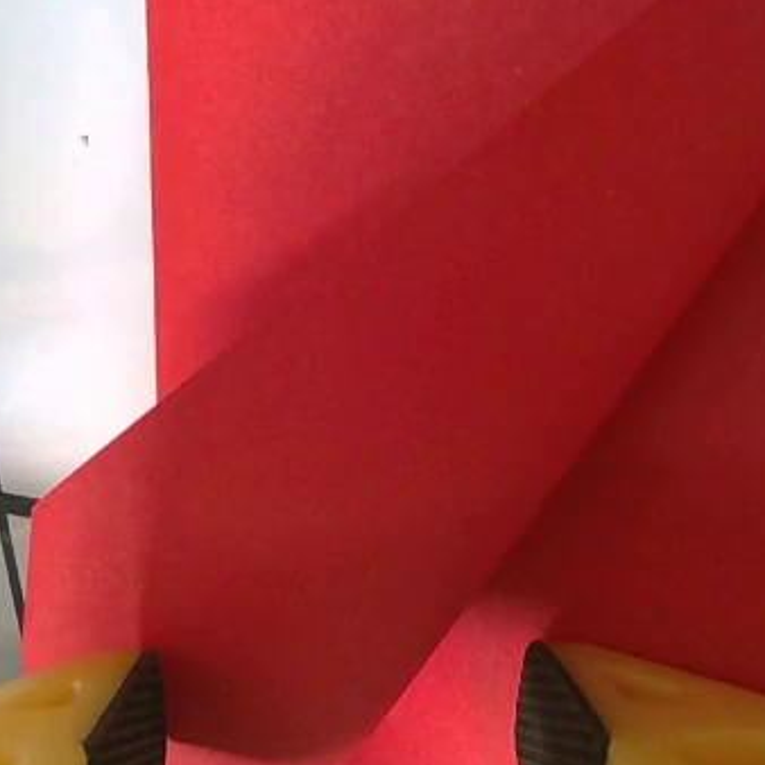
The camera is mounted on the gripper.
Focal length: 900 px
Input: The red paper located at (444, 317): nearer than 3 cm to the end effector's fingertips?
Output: No.
